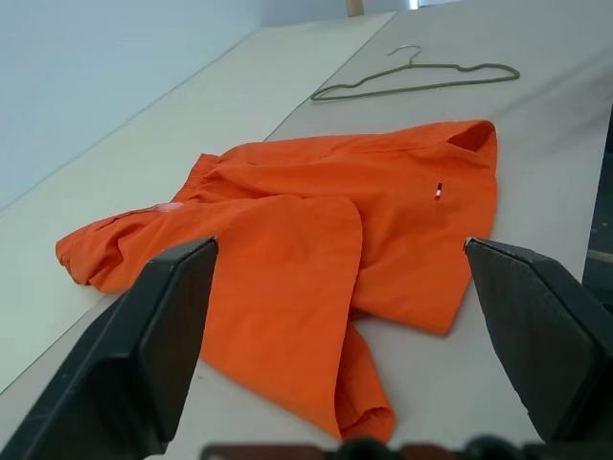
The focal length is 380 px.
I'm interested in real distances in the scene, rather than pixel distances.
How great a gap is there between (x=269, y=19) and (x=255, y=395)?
3.198 feet

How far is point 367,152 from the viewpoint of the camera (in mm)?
393

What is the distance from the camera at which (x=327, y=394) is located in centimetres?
21.5

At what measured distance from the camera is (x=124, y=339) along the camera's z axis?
61 mm

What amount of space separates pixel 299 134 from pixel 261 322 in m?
0.300

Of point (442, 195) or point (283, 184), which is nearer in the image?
point (442, 195)

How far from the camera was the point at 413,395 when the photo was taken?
0.707ft

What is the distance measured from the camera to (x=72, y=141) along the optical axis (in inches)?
26.17

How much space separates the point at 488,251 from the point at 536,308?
23mm

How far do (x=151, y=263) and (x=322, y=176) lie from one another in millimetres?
318

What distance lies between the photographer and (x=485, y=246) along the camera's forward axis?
96 millimetres

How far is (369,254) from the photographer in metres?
0.294

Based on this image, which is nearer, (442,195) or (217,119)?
(442,195)

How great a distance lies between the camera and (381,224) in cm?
31.1

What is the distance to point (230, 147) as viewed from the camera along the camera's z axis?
0.532 meters

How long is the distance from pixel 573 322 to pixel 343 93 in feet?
1.776

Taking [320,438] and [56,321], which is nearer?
[320,438]

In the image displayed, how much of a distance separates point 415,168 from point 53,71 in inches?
24.43

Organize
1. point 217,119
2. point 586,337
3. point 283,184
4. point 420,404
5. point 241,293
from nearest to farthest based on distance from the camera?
point 586,337 → point 420,404 → point 241,293 → point 283,184 → point 217,119

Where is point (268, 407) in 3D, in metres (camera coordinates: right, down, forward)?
(-0.022, 0.112, 0.237)

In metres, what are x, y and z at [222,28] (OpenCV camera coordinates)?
(-0.185, -0.465, 0.867)

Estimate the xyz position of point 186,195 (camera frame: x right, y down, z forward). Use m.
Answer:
(-0.137, -0.041, 0.443)

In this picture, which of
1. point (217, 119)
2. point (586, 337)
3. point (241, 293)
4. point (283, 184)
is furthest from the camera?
point (217, 119)
